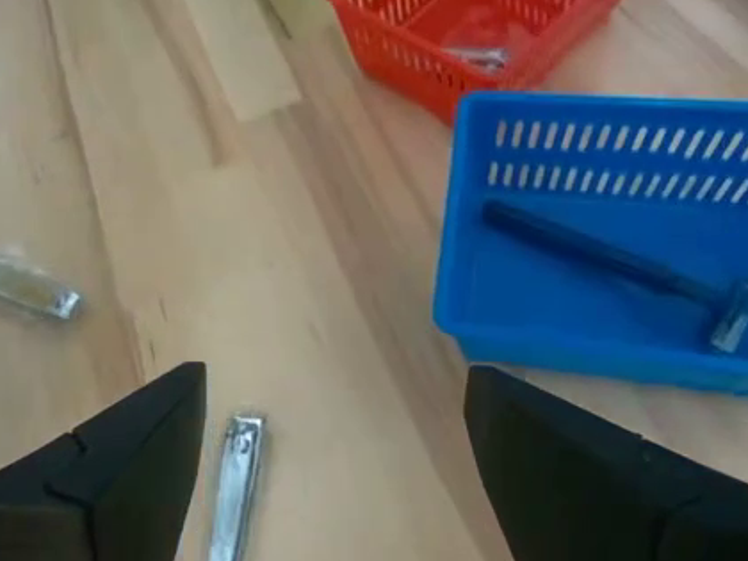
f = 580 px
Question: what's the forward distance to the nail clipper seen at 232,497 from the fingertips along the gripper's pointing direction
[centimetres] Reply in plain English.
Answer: Counting only the direction the gripper points, the nail clipper seen at 232,497 is ahead of the jaw tips by 9.5 cm.

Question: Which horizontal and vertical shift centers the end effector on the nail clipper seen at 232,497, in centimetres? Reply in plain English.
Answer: To center the nail clipper seen at 232,497 on the tool axis, the gripper moves 3.5 cm to the left and 10.9 cm down.

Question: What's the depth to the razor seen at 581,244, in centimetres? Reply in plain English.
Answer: The camera sees the razor seen at 581,244 at a depth of 25.7 cm.

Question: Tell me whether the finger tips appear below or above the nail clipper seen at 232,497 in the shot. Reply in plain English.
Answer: The finger tips appear above the nail clipper seen at 232,497 in the shot.

